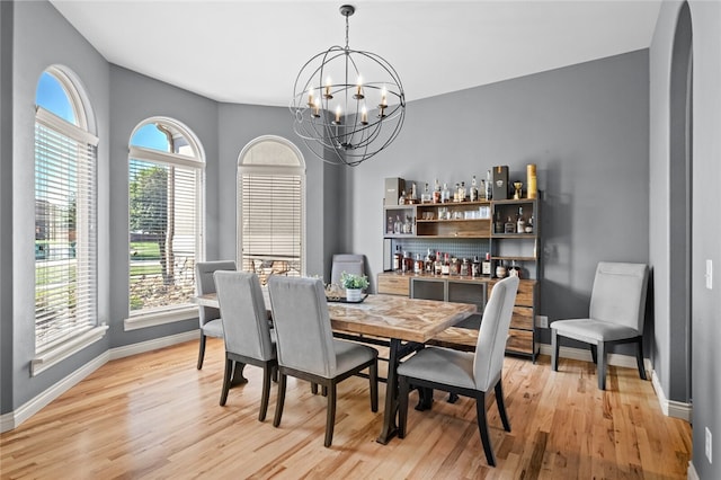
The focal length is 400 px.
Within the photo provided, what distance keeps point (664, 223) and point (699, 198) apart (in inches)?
46.0

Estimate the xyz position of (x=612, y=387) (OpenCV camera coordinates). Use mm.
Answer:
(2057, 1201, 3293)

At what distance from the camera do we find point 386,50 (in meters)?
3.73

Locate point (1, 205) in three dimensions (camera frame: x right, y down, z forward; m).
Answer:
(-2.29, -0.22, 2.57)

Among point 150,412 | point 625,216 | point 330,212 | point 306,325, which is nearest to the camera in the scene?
point 306,325

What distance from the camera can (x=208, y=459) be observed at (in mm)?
2246

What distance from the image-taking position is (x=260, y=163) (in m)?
5.33

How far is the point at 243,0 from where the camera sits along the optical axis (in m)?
2.97

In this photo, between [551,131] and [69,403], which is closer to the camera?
[69,403]

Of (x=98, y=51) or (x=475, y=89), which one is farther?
(x=475, y=89)

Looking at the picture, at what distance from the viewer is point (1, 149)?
101 inches

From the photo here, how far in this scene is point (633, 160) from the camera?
3742 millimetres

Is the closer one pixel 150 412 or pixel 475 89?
pixel 150 412

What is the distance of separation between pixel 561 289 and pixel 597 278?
0.41 m

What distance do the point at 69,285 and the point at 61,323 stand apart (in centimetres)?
33

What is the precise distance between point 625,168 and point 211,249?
459 cm

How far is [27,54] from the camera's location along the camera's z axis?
280 cm

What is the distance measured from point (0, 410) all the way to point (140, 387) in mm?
898

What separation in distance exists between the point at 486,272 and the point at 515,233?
0.53 m

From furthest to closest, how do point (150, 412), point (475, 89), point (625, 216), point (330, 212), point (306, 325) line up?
1. point (330, 212)
2. point (475, 89)
3. point (625, 216)
4. point (150, 412)
5. point (306, 325)

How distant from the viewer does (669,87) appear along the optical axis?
2816 mm

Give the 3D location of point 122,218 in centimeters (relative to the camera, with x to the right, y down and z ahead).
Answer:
(-246, -23, 416)

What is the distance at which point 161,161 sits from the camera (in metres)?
4.57
